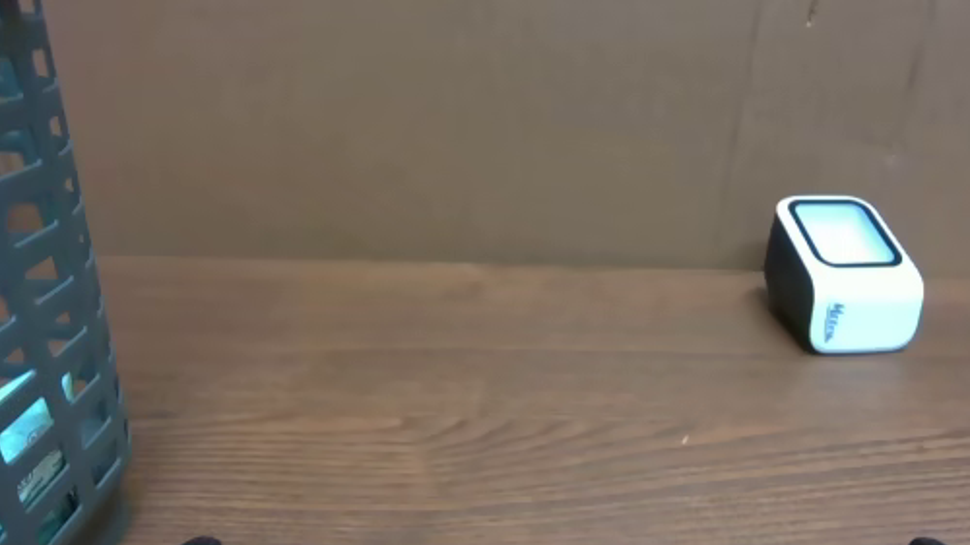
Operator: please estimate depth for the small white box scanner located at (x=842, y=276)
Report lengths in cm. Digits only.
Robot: 46.9
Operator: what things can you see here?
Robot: a gray plastic basket with holes in it, and a small white and black device with a square top panel.
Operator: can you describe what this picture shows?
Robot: a wood-grain tabletop in front of a plain brown backdrop, with part of a gray lattice basket on the left and a small white and black boxy device on the right.
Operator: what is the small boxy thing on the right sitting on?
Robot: it's sitting on a brown wood-grain surface.
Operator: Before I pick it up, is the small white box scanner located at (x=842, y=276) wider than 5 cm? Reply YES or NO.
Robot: YES
